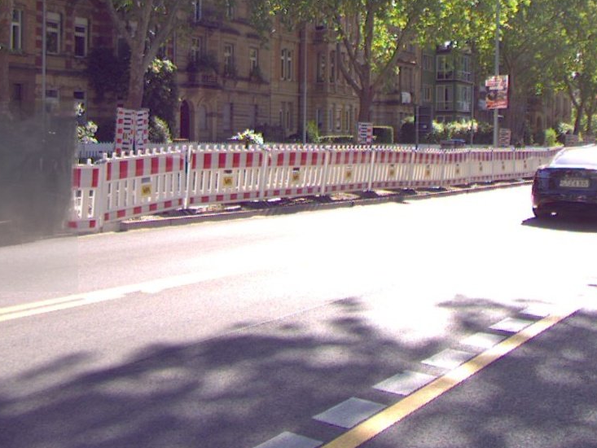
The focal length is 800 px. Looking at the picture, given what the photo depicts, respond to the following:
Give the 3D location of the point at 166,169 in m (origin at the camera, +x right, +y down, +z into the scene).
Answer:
(-2.11, -0.83, 12.57)

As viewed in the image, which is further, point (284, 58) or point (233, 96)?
point (284, 58)

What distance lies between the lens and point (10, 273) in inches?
292

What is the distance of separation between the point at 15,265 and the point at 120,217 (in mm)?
3687

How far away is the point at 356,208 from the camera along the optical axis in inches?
616

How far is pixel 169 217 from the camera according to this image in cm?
1231

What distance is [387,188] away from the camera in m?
19.5

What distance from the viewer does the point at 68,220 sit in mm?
10781

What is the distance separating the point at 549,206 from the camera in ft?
52.2

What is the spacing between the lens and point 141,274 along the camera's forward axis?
7687 mm

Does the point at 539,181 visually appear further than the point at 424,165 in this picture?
No

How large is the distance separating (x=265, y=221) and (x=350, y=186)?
6430 mm

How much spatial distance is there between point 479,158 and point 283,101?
36574 millimetres

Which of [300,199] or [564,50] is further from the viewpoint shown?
[564,50]

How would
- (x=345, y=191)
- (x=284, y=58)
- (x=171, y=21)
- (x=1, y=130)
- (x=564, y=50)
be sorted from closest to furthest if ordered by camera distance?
1. (x=345, y=191)
2. (x=1, y=130)
3. (x=171, y=21)
4. (x=284, y=58)
5. (x=564, y=50)

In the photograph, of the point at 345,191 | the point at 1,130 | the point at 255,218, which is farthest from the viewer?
the point at 1,130

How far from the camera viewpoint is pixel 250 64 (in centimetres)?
5599

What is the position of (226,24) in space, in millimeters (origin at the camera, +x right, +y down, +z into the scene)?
(-4945, -12905, 53190)

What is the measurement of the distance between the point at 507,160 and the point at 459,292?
2106 cm

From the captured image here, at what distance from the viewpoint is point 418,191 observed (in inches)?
820

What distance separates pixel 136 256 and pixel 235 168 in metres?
5.74

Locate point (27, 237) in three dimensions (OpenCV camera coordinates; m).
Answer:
(-3.43, 0.17, 9.83)

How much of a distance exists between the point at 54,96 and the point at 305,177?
28412 mm
